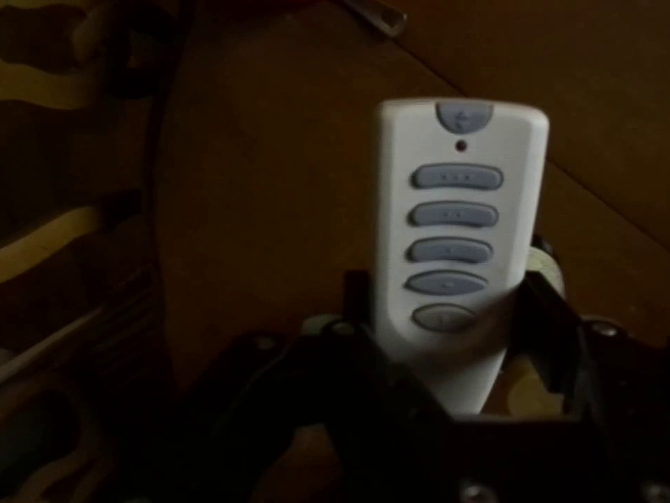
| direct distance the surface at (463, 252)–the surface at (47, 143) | 148.9 cm |
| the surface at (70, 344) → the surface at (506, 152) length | 108.4 cm |
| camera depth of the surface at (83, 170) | 137.1 cm |
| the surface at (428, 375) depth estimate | 16.0 cm |
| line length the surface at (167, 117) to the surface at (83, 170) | 103.2 cm |
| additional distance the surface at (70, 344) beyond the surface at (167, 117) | 55.4 cm |
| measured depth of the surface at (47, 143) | 137.2 cm |
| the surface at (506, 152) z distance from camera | 13.5 cm |
